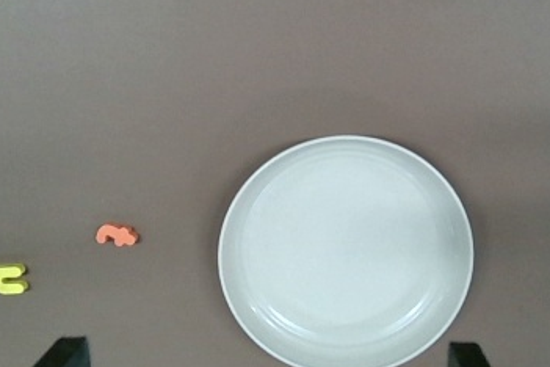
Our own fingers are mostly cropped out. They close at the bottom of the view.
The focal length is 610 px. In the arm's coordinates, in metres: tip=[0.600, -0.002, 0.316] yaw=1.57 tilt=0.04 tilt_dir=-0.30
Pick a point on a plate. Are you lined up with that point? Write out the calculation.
Plate: at (347, 242)
Spot straight below the gripper: (300, 151)
Offset right in the picture ≈ 0.035 m
Offset up in the picture ≈ -0.077 m
Picture right, in the arm's axes = (cos(yaw), sin(yaw)) = (cos(1.57), sin(1.57)) = (0.001, 1.000)
Picture up, in the arm's axes = (-sin(yaw), cos(yaw)) = (-1.000, 0.001)
Move = offset right × picture right + offset up × picture up = 0.035 × (0.001, 1.000) + (-0.077) × (-1.000, 0.001) = (0.077, 0.035) m
New position = tip + move = (0.600, -0.002) + (0.077, 0.035) = (0.677, 0.033) m
Length of the move = √(0.077² + 0.035²) = 0.085 m
Lined up (within 0.02 m)? 0.085 ≥ 0.02, so no
